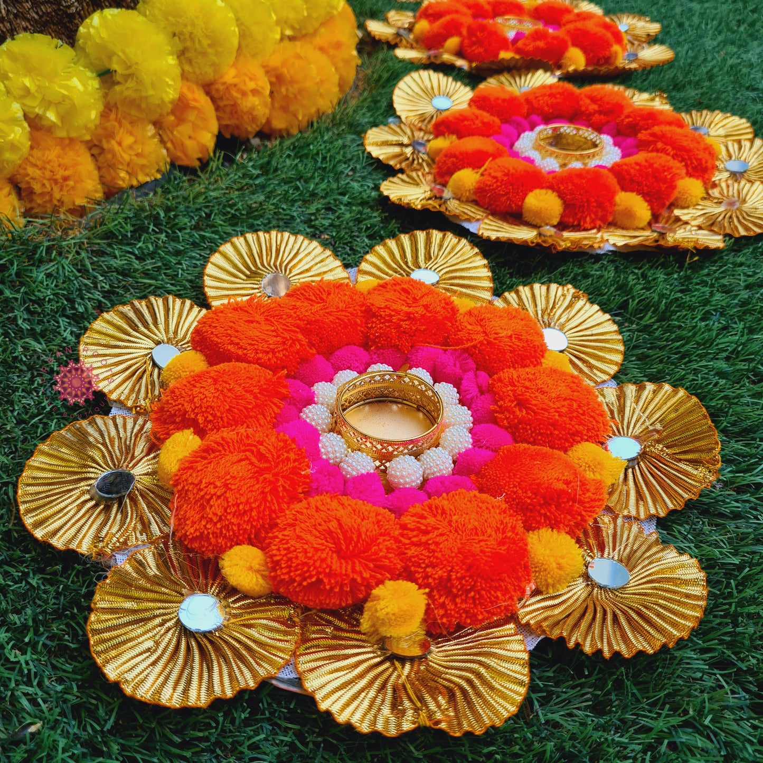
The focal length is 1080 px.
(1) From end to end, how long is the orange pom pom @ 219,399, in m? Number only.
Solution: 0.056
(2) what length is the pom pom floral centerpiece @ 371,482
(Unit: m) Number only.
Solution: 0.269
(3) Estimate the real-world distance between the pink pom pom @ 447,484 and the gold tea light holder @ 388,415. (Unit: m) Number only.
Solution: 0.050
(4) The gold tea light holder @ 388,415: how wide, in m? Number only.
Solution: 0.046
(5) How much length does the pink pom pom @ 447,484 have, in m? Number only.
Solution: 0.019
